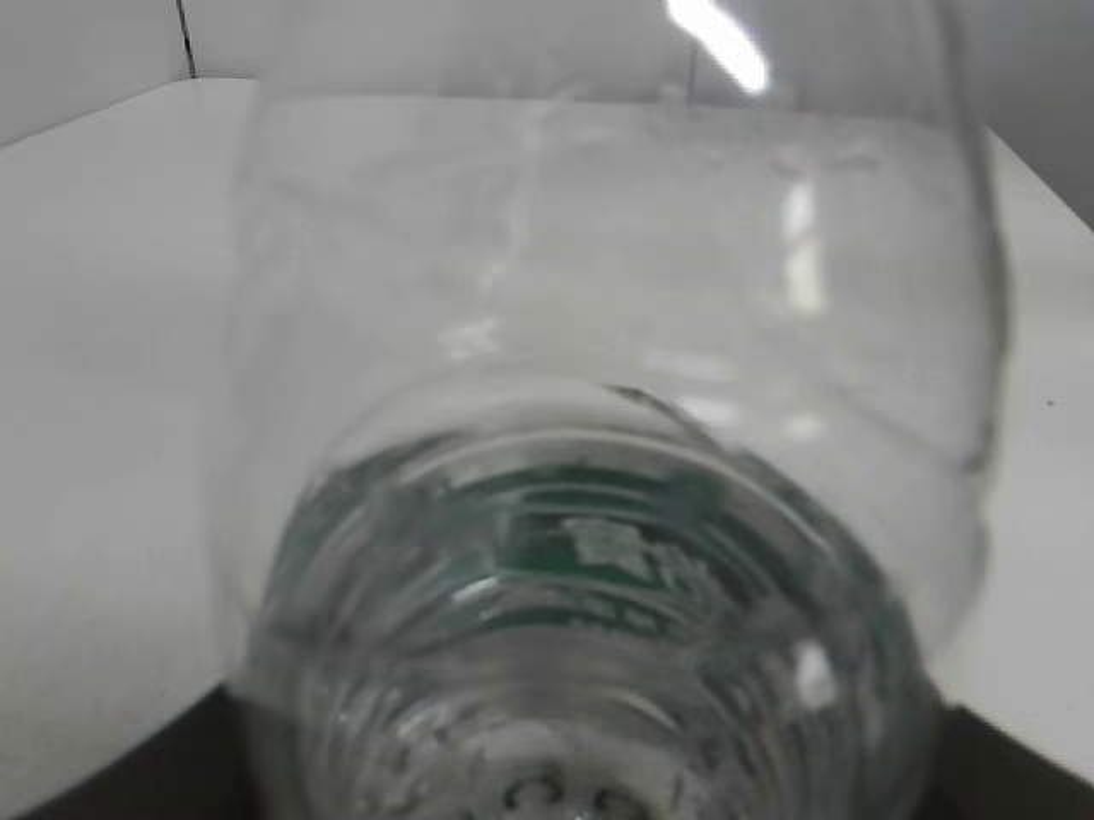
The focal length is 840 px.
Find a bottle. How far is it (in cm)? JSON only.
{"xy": [530, 248], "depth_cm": 38.2}
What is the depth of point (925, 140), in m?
0.546
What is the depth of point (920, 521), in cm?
23.3
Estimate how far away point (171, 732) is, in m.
0.079
